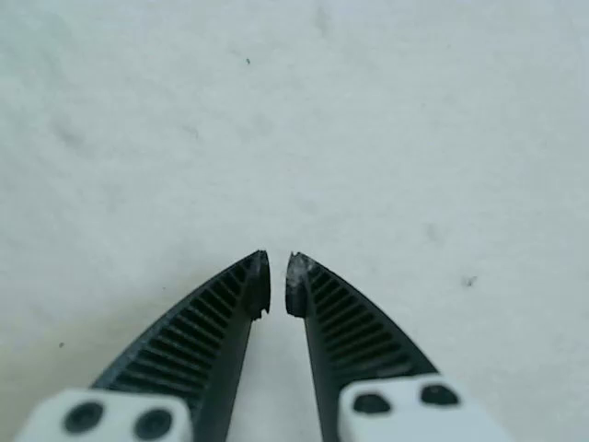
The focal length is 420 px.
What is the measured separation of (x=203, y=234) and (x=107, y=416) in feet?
0.23

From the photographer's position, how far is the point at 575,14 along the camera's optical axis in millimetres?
178

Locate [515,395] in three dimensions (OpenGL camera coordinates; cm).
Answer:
(7.8, -6.3, -14.4)

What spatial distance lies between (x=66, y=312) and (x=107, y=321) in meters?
0.01

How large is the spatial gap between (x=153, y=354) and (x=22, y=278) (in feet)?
0.21

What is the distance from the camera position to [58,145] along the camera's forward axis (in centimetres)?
13.7

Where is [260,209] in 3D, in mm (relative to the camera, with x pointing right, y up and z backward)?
(-10, 1, -143)

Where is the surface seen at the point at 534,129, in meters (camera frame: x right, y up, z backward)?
(0.096, 0.033, -0.164)

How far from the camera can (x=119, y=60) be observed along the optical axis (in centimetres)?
14.5

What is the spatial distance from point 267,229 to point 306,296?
3.3 cm

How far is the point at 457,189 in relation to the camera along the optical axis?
0.15 meters

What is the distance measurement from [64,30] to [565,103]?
191 mm

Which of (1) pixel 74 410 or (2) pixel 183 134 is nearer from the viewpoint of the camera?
(1) pixel 74 410

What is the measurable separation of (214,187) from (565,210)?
0.13 metres

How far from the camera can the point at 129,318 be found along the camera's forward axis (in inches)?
5.13

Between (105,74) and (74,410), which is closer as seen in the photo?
(74,410)

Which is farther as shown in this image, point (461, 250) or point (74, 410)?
point (461, 250)

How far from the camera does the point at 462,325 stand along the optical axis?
0.478 feet

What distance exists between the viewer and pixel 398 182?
0.15m

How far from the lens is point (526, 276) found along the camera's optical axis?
0.15 meters

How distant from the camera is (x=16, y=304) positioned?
0.13m
